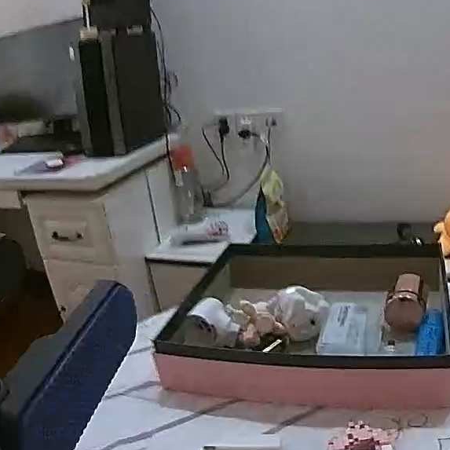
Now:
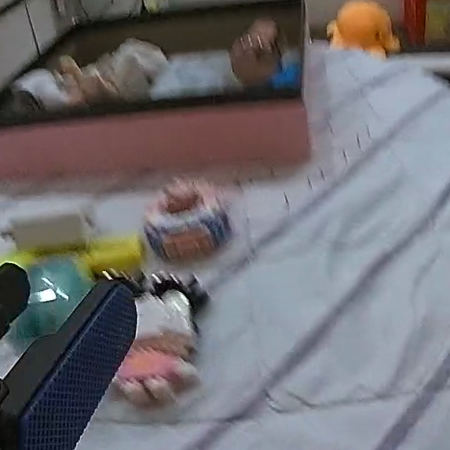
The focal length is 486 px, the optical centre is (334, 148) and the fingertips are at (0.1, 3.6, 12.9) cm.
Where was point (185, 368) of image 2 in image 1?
out of view
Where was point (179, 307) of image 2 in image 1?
out of view
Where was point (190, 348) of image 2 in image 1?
out of view
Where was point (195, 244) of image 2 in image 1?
out of view
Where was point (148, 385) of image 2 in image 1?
out of view
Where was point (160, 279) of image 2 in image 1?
out of view
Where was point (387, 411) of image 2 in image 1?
out of view
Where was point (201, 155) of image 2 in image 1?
[368, 400]
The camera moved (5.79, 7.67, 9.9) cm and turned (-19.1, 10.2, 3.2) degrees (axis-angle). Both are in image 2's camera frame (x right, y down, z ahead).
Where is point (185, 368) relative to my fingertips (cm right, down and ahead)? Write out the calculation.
Same point in image 1: out of view, so can't triangulate
Estimated depth ≈ 19.0 cm
Right of the camera ≈ -6.5 cm
Down from the camera ≈ 9.7 cm
From the fingertips = (right, down, depth) − fingertips = (-6.5, 9.7, 19.0) − (0.1, 3.6, 12.9) = (-6.6, 6.1, 6.1) cm
Between the fingers? no
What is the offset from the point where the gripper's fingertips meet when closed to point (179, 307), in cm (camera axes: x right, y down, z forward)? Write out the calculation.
Same point in image 1: out of view, so can't triangulate
Estimated depth ≈ 21.0 cm
Right of the camera ≈ -7.3 cm
Down from the camera ≈ 7.4 cm
From the fingertips = (right, down, depth) − fingertips = (-7.3, 7.4, 21.0) − (0.1, 3.6, 12.9) = (-7.4, 3.8, 8.1) cm
Between the fingers? no
